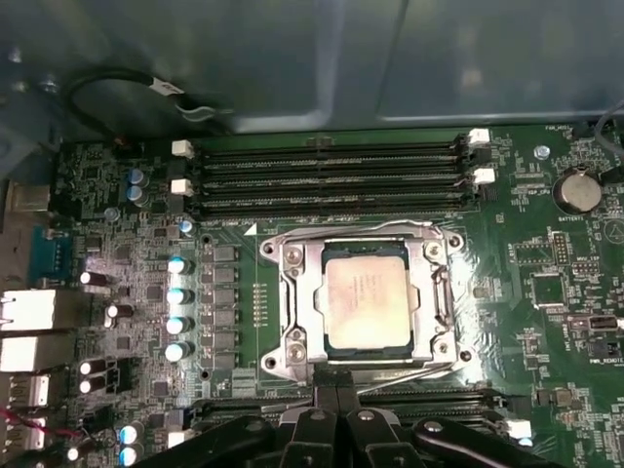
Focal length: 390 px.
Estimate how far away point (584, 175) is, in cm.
19.6
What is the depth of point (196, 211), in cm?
18.7
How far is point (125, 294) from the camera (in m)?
0.19
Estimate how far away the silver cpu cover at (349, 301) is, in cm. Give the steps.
True size ≈ 8.3 cm
Edge pixels: (280, 305), (451, 296)
Size in the image = sqrt((451 - 280)^2 + (305 - 296)^2) = 171 px
Distance from the camera = focal length * true size / size in the image = 390 * 8.3 / 171 = 18.9 cm
